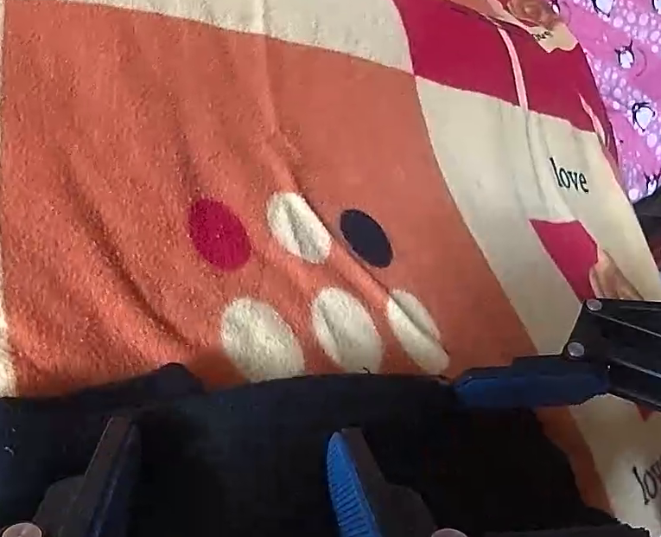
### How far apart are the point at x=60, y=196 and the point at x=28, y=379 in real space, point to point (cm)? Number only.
7.2

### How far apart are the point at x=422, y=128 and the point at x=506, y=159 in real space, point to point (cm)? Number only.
8.6

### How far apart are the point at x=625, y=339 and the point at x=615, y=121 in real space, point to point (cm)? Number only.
78.9

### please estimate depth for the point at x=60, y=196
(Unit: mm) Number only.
175

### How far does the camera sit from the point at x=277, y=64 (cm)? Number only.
26.9

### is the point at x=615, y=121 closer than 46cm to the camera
nope

